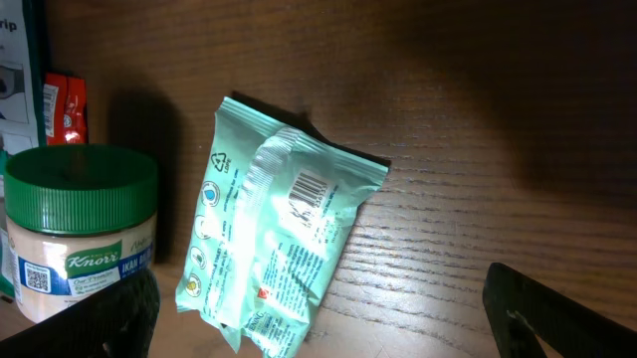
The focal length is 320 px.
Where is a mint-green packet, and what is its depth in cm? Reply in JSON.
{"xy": [286, 188], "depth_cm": 14.2}
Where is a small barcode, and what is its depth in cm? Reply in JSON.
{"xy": [309, 190], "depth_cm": 14.0}
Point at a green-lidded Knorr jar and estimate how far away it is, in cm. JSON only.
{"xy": [81, 188], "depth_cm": 14.6}
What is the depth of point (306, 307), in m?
0.156
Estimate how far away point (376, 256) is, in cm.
15.5
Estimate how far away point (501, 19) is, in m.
0.113
